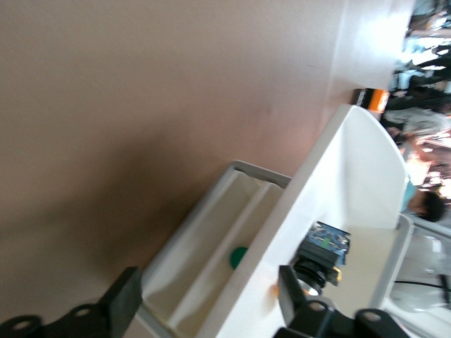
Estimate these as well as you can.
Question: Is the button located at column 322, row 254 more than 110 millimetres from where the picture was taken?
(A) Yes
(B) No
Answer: A

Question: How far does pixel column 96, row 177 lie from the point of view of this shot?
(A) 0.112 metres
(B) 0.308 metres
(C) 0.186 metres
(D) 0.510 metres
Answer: B

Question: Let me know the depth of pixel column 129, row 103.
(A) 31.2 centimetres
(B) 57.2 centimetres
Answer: A

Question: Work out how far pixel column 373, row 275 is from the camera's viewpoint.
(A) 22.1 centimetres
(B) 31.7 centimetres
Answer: B

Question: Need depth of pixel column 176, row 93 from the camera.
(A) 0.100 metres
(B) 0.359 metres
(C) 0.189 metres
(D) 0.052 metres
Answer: B

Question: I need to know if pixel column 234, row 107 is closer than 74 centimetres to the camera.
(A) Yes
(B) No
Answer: A

